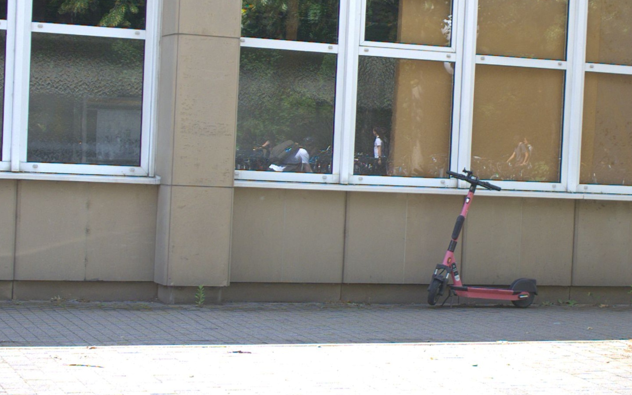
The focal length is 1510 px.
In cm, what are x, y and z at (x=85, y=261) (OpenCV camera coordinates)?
(-191, 53, 1250)

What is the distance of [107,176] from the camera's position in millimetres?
12676

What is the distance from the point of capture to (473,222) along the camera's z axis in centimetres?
1352

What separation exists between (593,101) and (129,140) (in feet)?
14.5

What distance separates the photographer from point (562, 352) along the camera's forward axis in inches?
448

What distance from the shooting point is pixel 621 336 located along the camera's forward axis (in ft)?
41.3

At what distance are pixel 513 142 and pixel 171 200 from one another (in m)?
3.45

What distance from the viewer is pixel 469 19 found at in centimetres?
1382

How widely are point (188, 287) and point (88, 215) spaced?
1024 millimetres

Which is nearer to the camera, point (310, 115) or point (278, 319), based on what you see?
point (278, 319)

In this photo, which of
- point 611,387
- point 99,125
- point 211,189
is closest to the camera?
point 611,387

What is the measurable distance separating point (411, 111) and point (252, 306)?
2359 millimetres

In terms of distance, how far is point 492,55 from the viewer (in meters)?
14.1

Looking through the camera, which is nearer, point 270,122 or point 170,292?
point 170,292

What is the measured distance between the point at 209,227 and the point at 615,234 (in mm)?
4151

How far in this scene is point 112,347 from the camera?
10.6 meters

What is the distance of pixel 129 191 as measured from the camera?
41.3 feet

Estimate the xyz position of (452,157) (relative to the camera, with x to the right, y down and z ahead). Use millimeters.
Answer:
(1268, -372, 13964)

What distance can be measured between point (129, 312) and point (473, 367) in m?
3.21

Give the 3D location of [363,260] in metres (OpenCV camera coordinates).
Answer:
(0.43, 0.55, 13.41)

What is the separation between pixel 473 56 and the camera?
1386 centimetres

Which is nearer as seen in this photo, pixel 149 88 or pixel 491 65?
pixel 149 88

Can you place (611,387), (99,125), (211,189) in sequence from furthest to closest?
(99,125), (211,189), (611,387)
